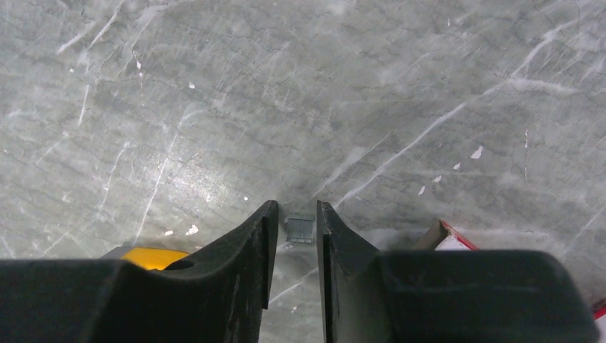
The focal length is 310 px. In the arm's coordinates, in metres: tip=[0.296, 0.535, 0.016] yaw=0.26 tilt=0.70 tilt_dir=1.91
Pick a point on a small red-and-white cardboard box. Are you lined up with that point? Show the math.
Small red-and-white cardboard box: at (440, 239)
Spot straight below the gripper: (297, 205)
Error right in the picture ≈ 0.066 m
Error up in the picture ≈ -0.011 m
Picture right, in the arm's axes = (cos(yaw), sin(yaw)) = (cos(0.26), sin(0.26)) = (0.966, 0.257)
Picture up, in the arm's axes = (-sin(yaw), cos(yaw)) = (-0.257, 0.966)
Move = error right × picture right + error up × picture up = 0.066 × (0.966, 0.257) + (-0.011) × (-0.257, 0.966) = (0.067, 0.006) m
Goal = tip + move = (0.296, 0.535) + (0.067, 0.006) = (0.363, 0.541) m
Length of the move = √(0.067² + 0.006²) = 0.067 m
Lined up (within 0.02 m)? 0.067 ≥ 0.02, so no
